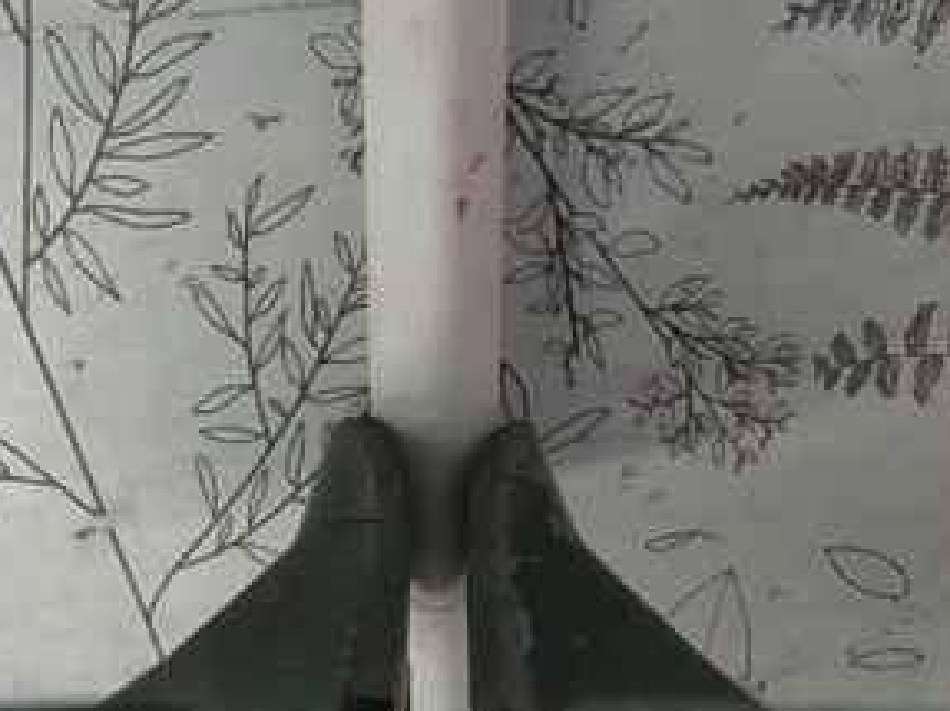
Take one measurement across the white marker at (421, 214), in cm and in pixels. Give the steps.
Physical span ~ 1.2 cm
Endpoints: (369, 214), (501, 214)
Apparent span = 501 - 369 = 132 px
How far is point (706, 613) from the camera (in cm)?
16.5
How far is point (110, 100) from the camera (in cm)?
13.4
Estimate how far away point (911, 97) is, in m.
0.143
